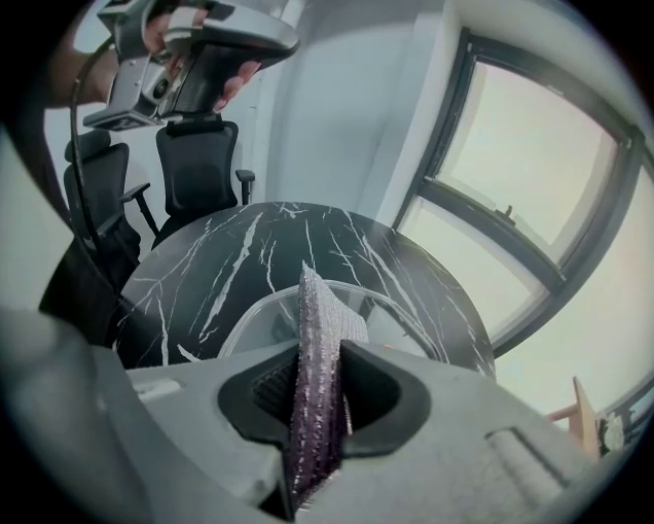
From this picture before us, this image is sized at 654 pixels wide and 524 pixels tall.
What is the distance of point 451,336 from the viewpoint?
23.3cm

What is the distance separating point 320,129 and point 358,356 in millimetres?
864

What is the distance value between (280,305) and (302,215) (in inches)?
13.23

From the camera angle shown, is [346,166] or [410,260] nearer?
[410,260]

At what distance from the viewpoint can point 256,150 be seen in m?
0.660

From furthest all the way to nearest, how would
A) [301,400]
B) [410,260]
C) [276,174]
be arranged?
[276,174], [410,260], [301,400]

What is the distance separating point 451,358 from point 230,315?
361 mm

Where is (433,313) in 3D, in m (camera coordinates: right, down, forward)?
(0.218, 0.106, 0.272)

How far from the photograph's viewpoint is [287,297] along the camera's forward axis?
238mm

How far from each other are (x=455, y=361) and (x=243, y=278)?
0.393m

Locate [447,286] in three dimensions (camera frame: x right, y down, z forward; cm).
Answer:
(32.7, 6.7, 35.3)

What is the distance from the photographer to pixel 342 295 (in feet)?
0.862

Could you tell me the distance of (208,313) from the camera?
0.600 feet

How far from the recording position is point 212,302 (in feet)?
0.649

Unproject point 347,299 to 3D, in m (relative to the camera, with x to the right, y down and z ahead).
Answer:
(0.034, 0.064, 0.260)

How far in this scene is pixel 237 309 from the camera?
202mm

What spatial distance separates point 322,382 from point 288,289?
0.610 feet

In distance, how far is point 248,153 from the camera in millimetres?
702

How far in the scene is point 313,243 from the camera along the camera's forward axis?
371 millimetres

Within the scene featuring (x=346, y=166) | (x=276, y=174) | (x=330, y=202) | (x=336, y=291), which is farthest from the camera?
(x=276, y=174)

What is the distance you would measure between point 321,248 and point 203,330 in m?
0.278

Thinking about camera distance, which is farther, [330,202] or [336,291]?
[330,202]

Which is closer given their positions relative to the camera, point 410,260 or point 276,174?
point 410,260
